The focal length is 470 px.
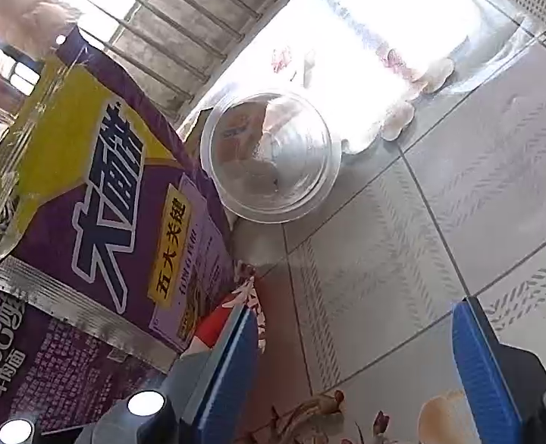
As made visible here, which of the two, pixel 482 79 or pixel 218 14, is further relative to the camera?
pixel 218 14

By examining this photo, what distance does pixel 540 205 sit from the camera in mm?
168

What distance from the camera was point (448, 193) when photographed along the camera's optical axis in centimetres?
21.3

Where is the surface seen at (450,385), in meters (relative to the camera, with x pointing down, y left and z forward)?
(0.067, -0.069, 0.169)

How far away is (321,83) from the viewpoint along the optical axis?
36.2cm

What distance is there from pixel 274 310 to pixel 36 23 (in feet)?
6.020

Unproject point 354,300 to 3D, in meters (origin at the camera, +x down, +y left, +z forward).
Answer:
(0.041, -0.041, 0.235)

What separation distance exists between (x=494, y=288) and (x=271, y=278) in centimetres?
16.0

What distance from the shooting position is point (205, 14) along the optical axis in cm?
229.6

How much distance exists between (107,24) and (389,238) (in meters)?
2.478

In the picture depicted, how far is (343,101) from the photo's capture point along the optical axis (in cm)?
32.4

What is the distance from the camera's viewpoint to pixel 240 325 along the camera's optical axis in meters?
0.112

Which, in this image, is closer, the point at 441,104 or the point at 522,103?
the point at 522,103

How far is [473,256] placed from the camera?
0.187 m

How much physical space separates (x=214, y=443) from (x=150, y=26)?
255.3 centimetres

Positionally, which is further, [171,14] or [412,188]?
[171,14]

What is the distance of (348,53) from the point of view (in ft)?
1.153

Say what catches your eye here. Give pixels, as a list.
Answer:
- bowl [267, 164]
